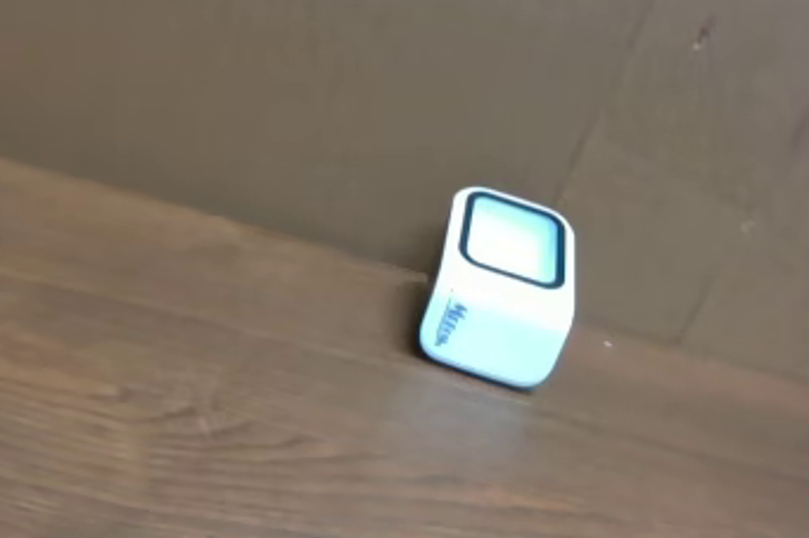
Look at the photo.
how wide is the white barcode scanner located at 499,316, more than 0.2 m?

nope

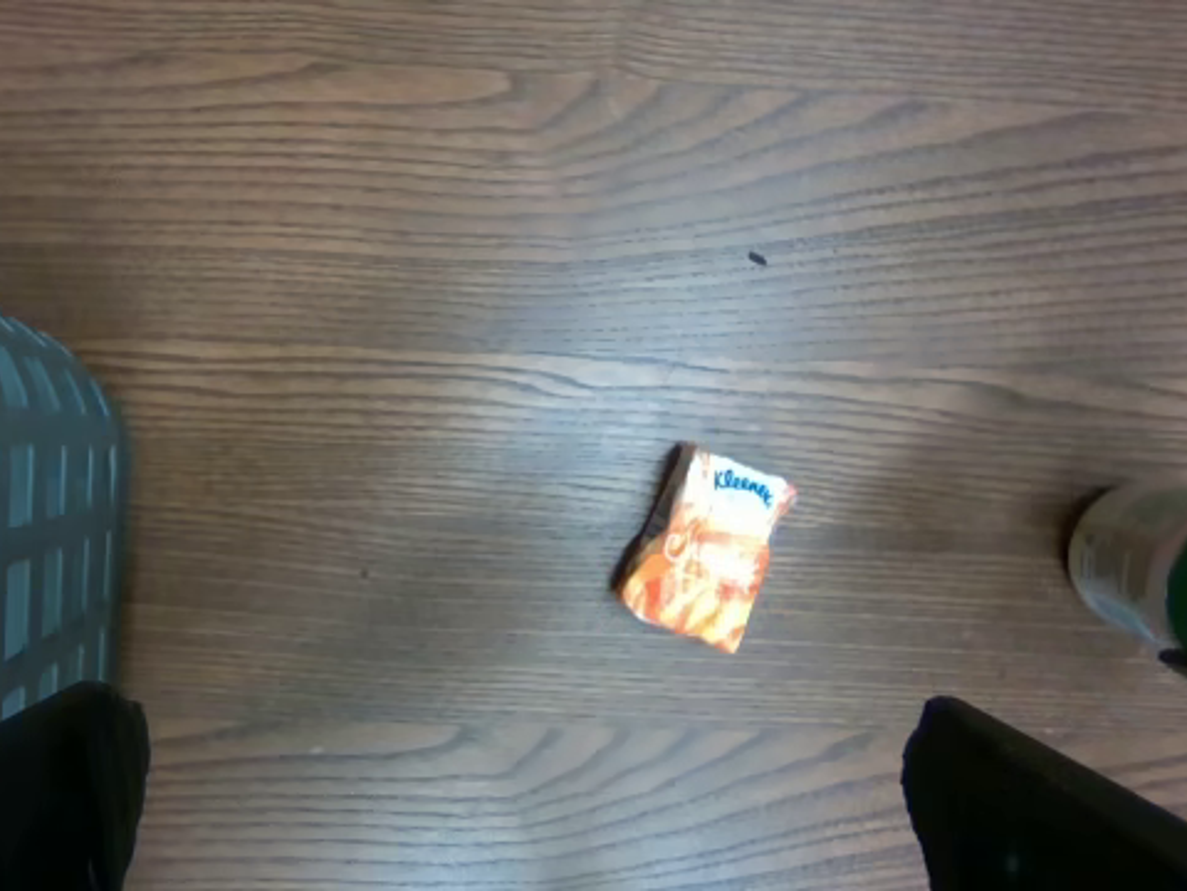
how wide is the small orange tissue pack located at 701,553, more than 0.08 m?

nope

